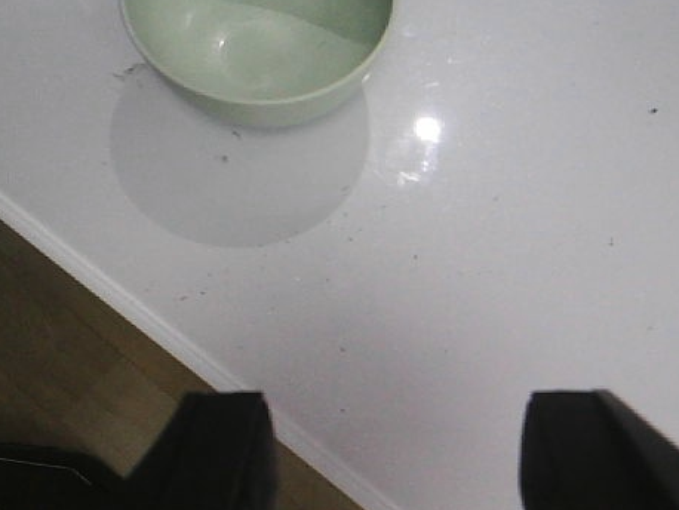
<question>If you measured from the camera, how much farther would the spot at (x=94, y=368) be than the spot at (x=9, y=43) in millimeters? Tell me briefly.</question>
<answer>The spot at (x=94, y=368) is farther by 676mm.</answer>
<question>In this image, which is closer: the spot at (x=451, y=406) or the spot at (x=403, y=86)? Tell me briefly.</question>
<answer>Pretty sure it's the spot at (x=451, y=406).</answer>
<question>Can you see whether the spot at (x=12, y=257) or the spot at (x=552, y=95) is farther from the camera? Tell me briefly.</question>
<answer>The spot at (x=12, y=257) sits farther back.</answer>
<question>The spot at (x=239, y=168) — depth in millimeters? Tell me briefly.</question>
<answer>The camera is 388mm from the spot at (x=239, y=168).</answer>
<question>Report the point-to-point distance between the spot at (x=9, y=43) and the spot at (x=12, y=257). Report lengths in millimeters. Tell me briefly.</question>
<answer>Somewhere around 810mm.</answer>
